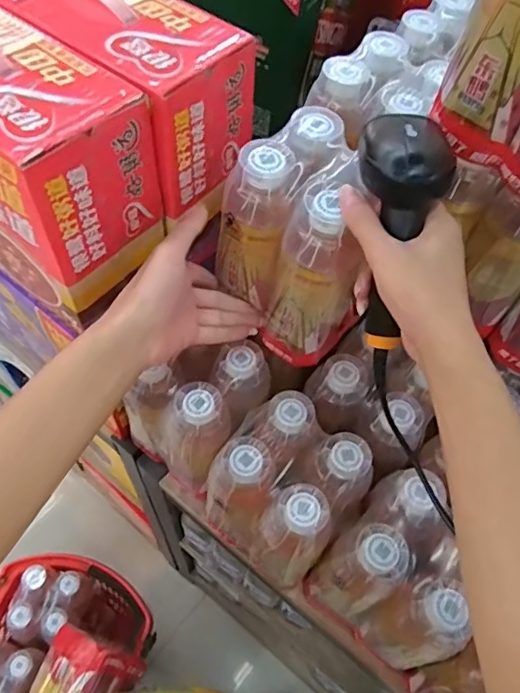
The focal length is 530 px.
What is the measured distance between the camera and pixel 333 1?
90.6cm

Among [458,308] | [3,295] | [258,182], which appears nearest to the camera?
[458,308]

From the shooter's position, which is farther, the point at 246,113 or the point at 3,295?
the point at 3,295

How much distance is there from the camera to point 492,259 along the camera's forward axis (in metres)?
0.464

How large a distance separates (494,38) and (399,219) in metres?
0.128

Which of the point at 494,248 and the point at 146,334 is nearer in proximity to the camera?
the point at 146,334

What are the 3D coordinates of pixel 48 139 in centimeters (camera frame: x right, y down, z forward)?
(-13.5, -13.2, 33.6)

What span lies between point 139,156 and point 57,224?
8.3 cm

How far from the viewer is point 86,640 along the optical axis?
35.71 inches

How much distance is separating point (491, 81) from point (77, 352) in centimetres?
33.5

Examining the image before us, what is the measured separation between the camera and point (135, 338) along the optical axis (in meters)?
0.364

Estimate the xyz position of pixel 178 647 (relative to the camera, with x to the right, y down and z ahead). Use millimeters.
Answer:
(-206, 765, 1338)

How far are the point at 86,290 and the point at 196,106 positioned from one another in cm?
17.3

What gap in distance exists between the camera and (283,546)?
460mm

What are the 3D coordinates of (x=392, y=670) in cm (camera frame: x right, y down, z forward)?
(13.6, 33.4, 54.2)

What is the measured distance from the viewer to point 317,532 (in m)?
0.446

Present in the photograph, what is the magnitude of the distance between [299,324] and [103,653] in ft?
2.430

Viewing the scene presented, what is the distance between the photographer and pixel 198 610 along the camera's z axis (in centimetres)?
137.3

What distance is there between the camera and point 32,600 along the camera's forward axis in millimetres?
990

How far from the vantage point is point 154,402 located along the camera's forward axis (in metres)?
0.520

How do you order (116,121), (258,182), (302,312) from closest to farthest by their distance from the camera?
1. (116,121)
2. (258,182)
3. (302,312)

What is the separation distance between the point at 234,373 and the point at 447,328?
243mm

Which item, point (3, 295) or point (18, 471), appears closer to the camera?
point (18, 471)
